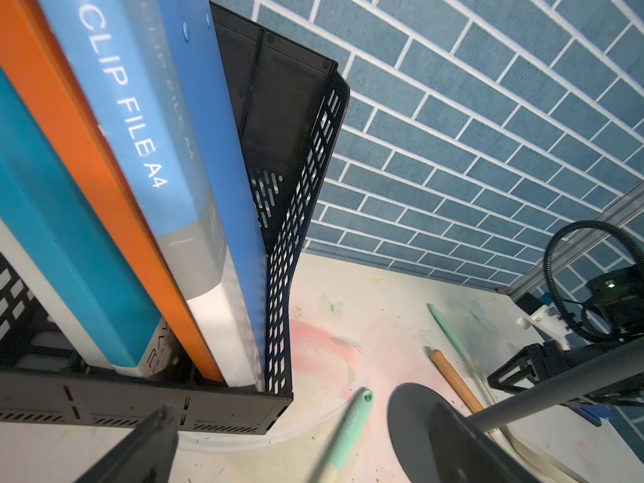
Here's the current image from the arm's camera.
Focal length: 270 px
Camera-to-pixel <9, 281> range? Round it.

21 centimetres.

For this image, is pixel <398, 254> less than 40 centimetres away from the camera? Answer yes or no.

No.

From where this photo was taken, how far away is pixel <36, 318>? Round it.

25 centimetres.

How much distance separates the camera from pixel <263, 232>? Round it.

42 centimetres.

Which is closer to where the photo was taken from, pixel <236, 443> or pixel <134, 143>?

Pixel <134, 143>.

